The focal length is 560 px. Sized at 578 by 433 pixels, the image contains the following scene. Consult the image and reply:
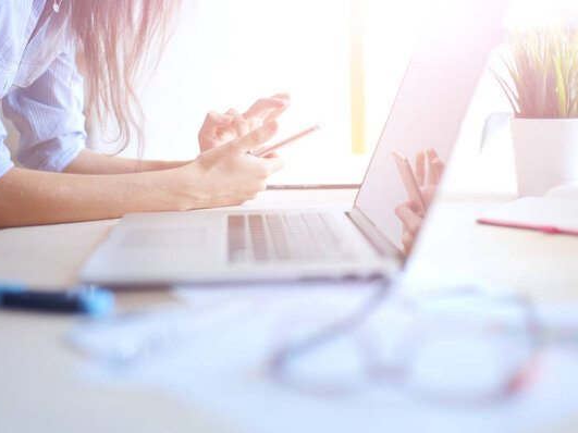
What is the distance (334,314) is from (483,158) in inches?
37.9

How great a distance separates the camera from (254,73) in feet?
5.42

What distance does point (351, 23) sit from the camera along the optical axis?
1636mm

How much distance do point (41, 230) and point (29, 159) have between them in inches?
19.2

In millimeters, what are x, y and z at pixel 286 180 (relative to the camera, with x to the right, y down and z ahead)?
(-4, -72, 1106)

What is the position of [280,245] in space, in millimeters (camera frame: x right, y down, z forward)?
(-8, 27, 521)

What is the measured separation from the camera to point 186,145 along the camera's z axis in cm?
172

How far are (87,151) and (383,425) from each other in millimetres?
1035

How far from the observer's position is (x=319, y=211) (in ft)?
2.39

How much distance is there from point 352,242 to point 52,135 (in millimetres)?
820

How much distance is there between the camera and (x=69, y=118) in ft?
3.78

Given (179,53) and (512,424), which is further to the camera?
(179,53)

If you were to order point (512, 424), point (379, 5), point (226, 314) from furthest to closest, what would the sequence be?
point (379, 5), point (226, 314), point (512, 424)

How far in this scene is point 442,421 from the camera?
0.26 metres

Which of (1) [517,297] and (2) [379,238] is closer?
(1) [517,297]

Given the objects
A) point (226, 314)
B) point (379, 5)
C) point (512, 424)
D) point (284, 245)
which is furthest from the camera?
point (379, 5)

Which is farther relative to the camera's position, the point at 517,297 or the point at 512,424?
the point at 517,297

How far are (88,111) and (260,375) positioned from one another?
4.17ft

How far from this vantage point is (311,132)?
816 millimetres

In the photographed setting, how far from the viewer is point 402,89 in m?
0.76

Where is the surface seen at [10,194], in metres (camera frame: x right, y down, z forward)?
(-0.36, -0.03, 0.73)

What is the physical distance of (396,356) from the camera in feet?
1.01

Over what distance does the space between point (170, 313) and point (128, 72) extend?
0.76 meters
